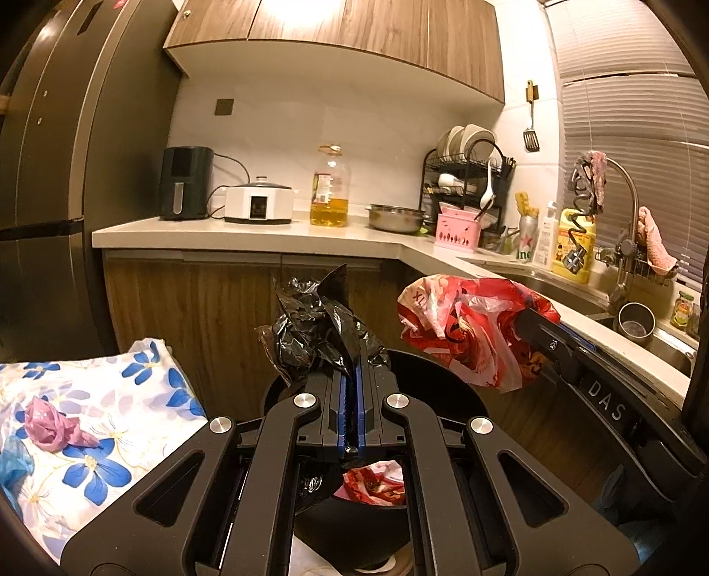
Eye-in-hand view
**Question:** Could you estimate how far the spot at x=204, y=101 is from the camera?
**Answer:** Roughly 37.3 inches from the viewpoint.

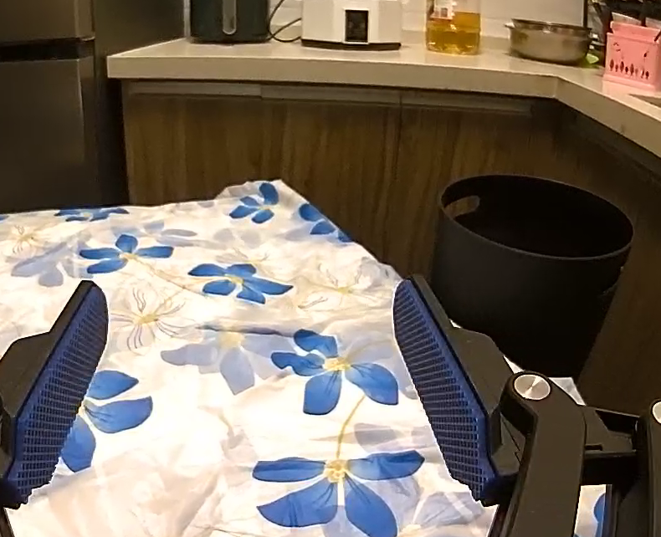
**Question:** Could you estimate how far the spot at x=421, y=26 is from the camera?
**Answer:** Roughly 56.2 inches from the viewpoint.

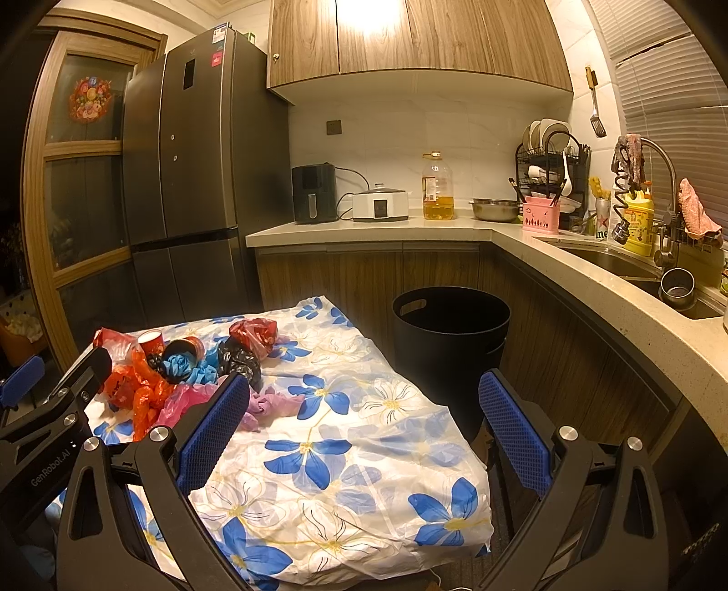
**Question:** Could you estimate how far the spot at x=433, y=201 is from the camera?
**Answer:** Roughly 49.7 inches from the viewpoint.

